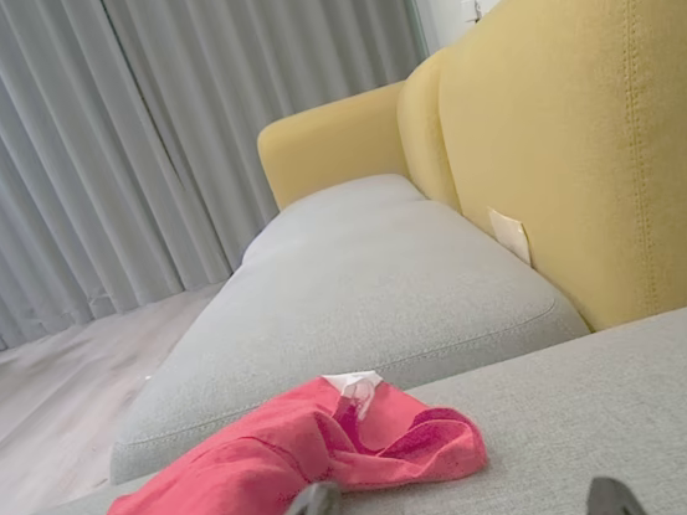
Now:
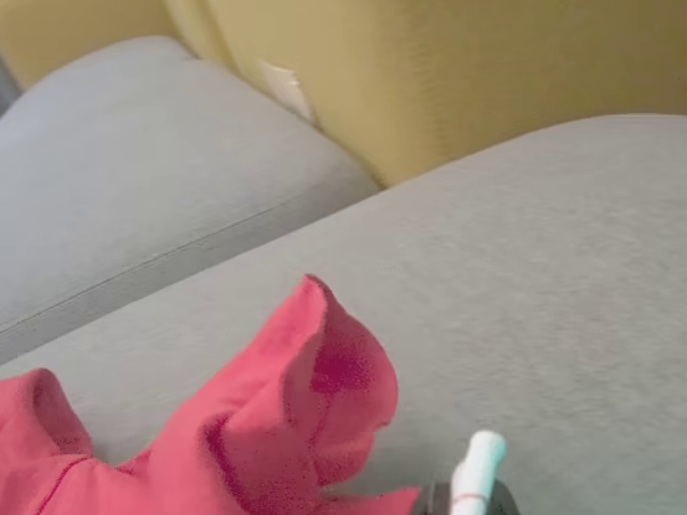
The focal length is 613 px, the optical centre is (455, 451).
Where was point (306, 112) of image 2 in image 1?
[524, 254]
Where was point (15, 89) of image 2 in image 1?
[273, 207]
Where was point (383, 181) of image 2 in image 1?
[592, 320]
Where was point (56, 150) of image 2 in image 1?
[322, 265]
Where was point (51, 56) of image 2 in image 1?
[306, 184]
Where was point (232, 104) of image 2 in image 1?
[465, 243]
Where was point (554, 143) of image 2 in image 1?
out of view
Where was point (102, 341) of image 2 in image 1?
hidden
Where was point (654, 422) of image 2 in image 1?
out of view
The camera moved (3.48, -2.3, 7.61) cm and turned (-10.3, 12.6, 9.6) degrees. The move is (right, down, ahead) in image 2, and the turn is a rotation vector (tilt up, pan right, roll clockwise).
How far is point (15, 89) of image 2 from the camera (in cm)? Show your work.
Same point in image 1: (273, 207)
Lens distortion: too large to triangulate
Estimated depth ≈ 279.1 cm
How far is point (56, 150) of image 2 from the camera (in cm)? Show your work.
Same point in image 1: (322, 265)
Lens distortion: too large to triangulate
Estimated depth ≈ 78.1 cm
